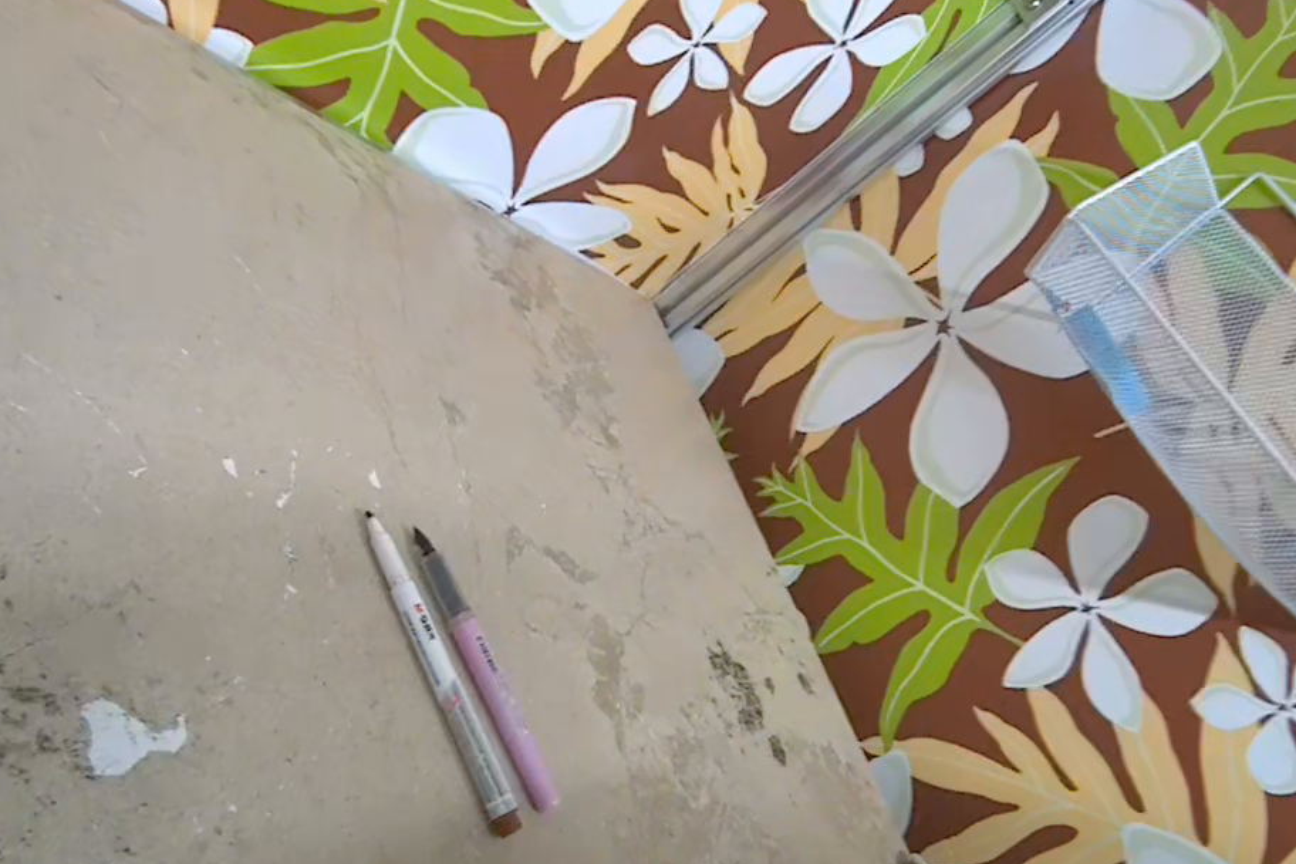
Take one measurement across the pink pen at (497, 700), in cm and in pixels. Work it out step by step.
True size ≈ 12.1 cm
Edge pixels: (417, 529), (549, 809)
Size in pixels = √((549 − 417)² + (809 − 529)²) = 310 px
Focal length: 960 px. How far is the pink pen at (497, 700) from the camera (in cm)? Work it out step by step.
Distance = focal length × true size ÷ size in pixels = 960 × 12.1 ÷ 310 = 37.5 cm
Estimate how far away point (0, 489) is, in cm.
27.2
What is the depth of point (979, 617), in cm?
73.0
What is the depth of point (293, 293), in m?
0.42
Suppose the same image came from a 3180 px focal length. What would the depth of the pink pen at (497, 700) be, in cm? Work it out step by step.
Distance = focal length × true size ÷ size in pixels = 3180 × 12.1 ÷ 310 = 124.1 cm
